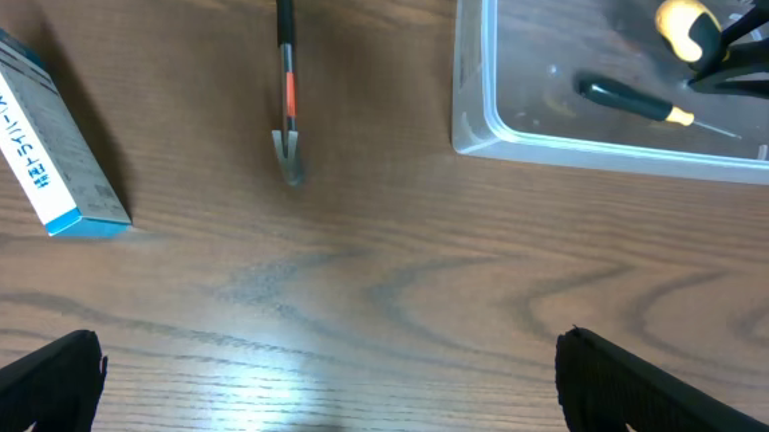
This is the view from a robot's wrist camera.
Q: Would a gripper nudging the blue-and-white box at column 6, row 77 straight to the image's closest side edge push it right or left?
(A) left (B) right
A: A
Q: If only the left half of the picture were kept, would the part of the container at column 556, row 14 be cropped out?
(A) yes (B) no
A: A
